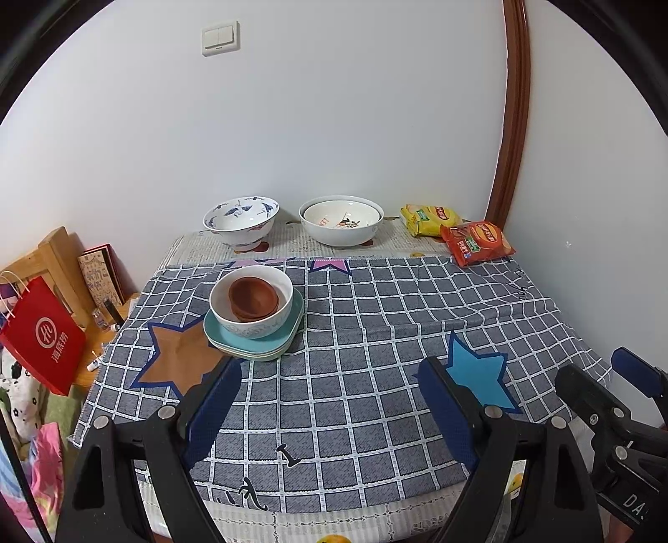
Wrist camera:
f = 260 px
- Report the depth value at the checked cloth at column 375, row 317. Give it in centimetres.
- approximately 41.6 centimeters
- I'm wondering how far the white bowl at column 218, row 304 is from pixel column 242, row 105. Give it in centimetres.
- approximately 47.2 centimeters
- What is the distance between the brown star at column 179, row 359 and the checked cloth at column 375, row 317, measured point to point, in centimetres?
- approximately 31.9 centimeters
